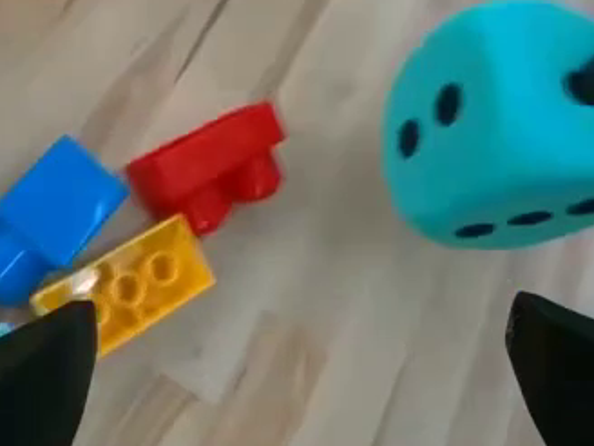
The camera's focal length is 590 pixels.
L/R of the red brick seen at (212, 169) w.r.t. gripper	left
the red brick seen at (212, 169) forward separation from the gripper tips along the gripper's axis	13.4 centimeters
